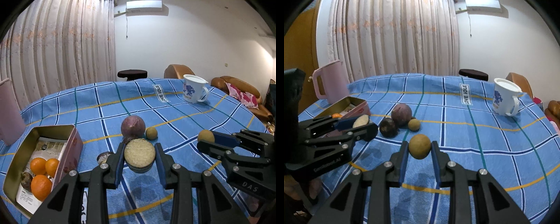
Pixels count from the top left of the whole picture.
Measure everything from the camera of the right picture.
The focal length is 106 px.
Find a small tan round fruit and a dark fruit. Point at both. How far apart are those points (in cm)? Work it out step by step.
Small tan round fruit: at (419, 146), depth ≈ 10.7 cm
Dark fruit: at (388, 127), depth ≈ 21.0 cm
Offset across the image ≈ 6.5 cm
Depth offset = 21.0 - 10.7 = 10.3 cm
Straight-line distance = √(offset across the image² + depth offset²) = √(6.5² + 10.3²) = 12.2 cm
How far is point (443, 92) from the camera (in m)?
0.363
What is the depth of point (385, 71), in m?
1.214
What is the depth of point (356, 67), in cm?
89.3
